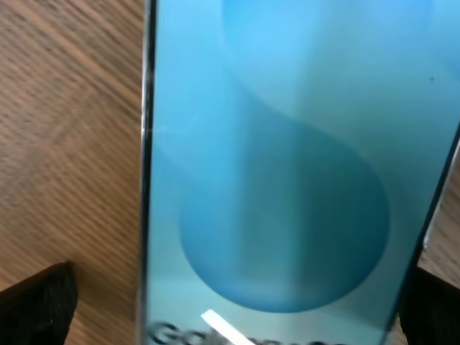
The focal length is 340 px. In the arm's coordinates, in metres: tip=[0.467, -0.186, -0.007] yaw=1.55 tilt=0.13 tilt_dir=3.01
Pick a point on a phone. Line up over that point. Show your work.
Phone: at (316, 73)
Spot straight below the gripper: (238, 283)
Offset right in the image ~ 0.016 m
Offset up in the image ~ 0.058 m
Image right, in the arm's axes = (cos(yaw), sin(yaw)) = (cos(1.55), sin(1.55)) = (0.021, 1.000)
Image up, in the arm's axes = (-sin(yaw), cos(yaw)) = (-1.000, 0.021)
Move = offset right * image right + offset up * image up = 0.016 * (0.021, 1.000) + 0.058 * (-1.000, 0.021) = (-0.058, 0.017) m
New position = tip + move = (0.467, -0.186) + (-0.058, 0.017) = (0.409, -0.169) m
Length of the move = sqrt((-0.058)**2 + 0.017**2) = 0.060 m
Lined up to begin with (within 0.02 m)? 0.060 >= 0.02, so no
